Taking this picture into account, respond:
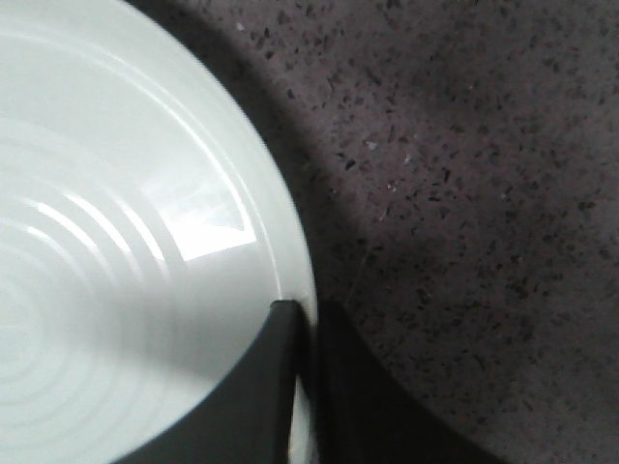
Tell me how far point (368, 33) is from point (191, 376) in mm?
110

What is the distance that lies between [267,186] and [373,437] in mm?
64

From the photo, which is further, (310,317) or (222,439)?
(310,317)

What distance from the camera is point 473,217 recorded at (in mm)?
136

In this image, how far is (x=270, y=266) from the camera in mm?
128

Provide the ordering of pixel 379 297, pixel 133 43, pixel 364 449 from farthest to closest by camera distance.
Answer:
pixel 379 297 > pixel 133 43 > pixel 364 449

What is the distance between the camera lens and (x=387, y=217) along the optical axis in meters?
0.137

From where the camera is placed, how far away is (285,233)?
4.44 inches

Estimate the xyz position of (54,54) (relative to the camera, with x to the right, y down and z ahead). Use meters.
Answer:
(-0.065, -0.041, 0.123)

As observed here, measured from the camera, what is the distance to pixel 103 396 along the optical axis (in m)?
0.143

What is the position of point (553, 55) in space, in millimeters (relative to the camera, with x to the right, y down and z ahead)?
(66, -43, 131)

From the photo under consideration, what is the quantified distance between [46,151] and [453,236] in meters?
0.115

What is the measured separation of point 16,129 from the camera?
13.0 cm

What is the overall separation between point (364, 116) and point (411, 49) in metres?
0.021

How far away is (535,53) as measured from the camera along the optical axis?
13.1 centimetres

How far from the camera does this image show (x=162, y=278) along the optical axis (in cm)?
13.7

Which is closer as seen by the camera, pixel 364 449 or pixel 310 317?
pixel 364 449

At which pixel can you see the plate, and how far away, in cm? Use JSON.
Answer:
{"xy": [126, 243], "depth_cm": 13.5}
